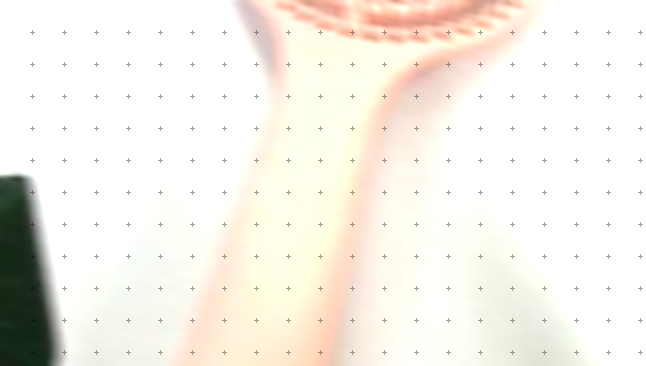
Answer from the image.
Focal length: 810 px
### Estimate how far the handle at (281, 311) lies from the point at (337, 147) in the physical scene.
Roughly 3.3 centimetres in a straight line.

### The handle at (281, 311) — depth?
About 14.8 centimetres from the camera.

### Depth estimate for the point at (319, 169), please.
The depth is 15.6 centimetres.

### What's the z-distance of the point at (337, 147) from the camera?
15.7 centimetres from the camera.

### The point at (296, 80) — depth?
Around 16.3 centimetres.

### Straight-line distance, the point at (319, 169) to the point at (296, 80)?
Best guess: 2.0 centimetres.

